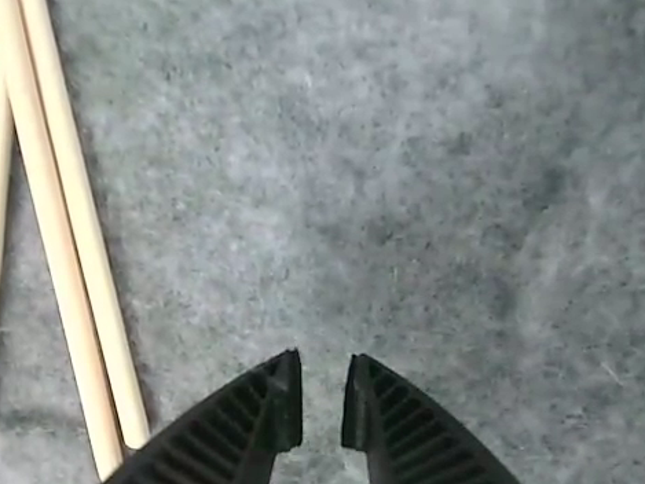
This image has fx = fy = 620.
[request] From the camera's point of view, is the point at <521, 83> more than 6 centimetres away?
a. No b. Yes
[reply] b. Yes
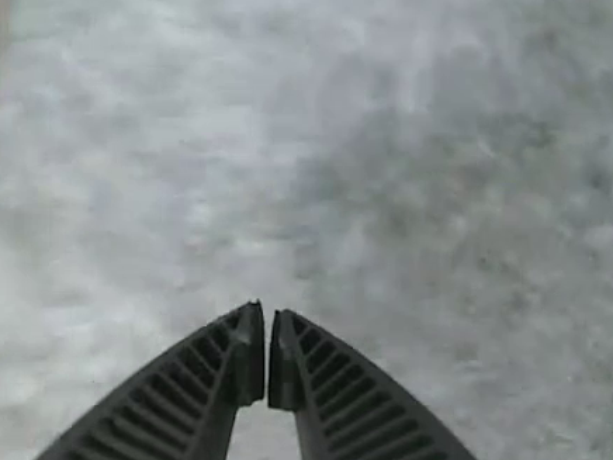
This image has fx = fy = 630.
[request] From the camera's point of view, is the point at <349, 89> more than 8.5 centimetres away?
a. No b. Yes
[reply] b. Yes
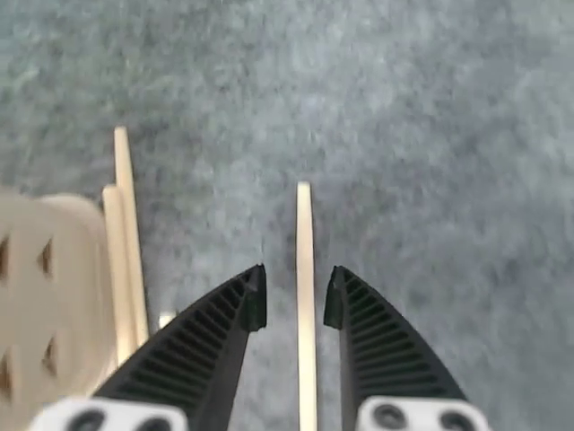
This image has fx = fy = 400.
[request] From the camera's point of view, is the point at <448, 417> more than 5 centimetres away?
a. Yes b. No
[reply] a. Yes
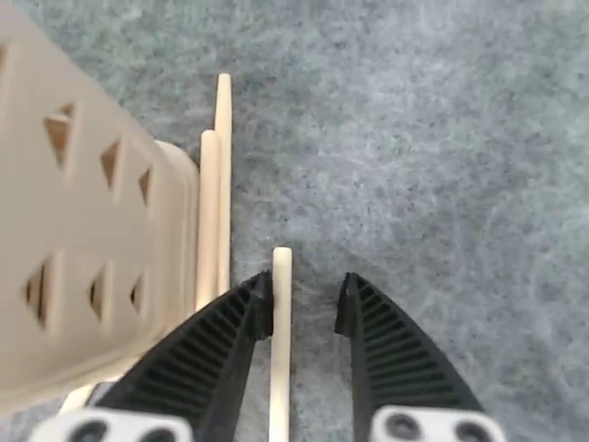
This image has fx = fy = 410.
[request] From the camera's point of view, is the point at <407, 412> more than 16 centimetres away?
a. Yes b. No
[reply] b. No
